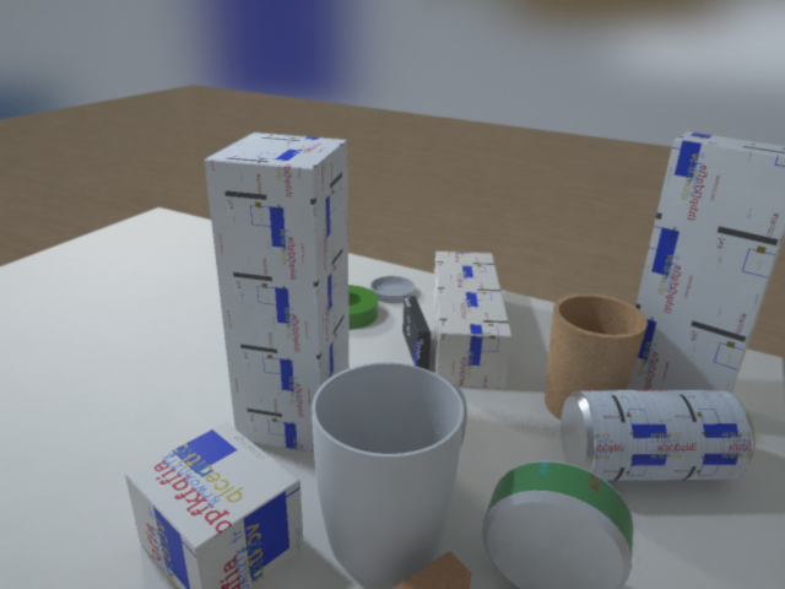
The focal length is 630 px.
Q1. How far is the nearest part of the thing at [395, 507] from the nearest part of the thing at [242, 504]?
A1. 10 mm.

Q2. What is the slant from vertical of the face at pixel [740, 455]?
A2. 12 degrees.

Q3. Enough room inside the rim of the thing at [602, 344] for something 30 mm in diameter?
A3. Yes.

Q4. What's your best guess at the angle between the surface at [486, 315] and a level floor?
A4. 0 degrees.

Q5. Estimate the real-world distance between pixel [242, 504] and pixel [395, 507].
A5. 91 mm.

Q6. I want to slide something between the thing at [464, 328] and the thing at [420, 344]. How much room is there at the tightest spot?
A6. 6 mm.

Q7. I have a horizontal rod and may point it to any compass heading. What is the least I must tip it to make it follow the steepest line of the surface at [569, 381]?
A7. 86 degrees.

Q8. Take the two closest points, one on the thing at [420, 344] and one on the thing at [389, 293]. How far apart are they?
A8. 62 mm.

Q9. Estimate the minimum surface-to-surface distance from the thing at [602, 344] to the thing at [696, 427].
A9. 12 mm.

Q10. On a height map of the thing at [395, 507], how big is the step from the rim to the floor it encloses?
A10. 106 mm.

